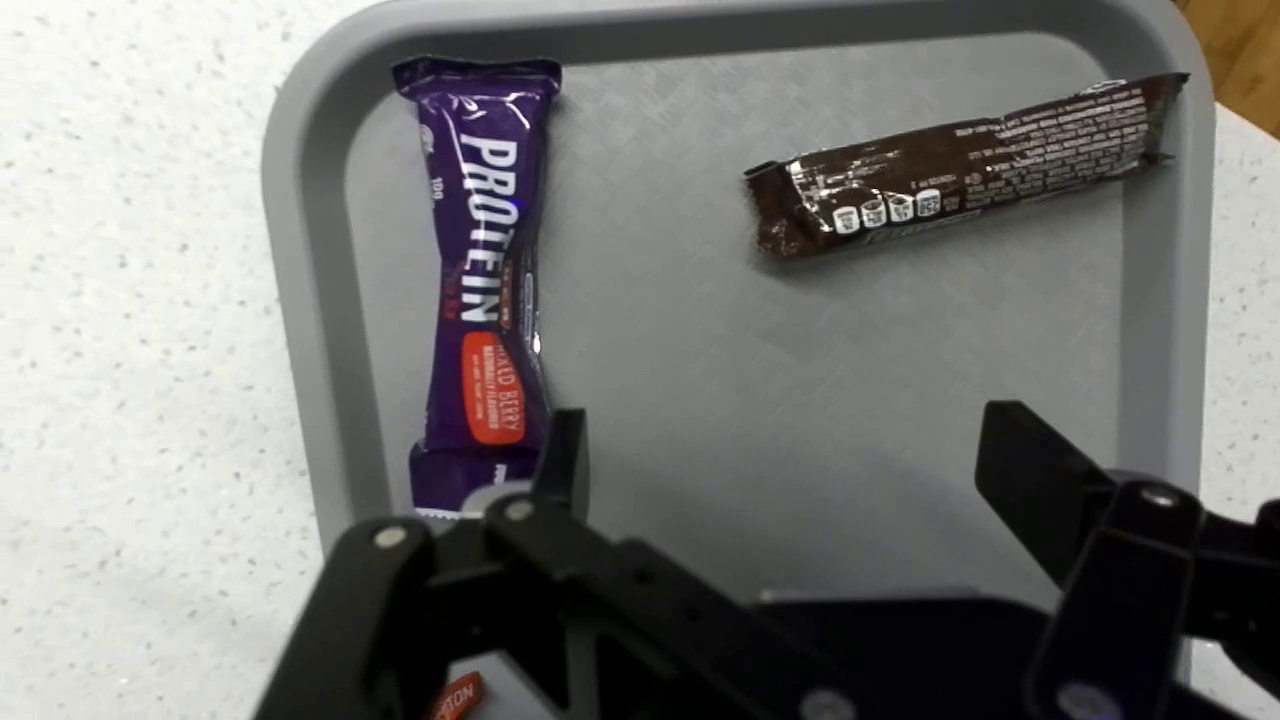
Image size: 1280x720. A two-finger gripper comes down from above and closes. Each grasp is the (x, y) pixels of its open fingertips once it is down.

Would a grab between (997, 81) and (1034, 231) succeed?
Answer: Yes

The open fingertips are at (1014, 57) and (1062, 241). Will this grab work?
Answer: Yes

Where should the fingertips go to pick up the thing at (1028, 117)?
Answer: [[939, 93], [963, 248]]

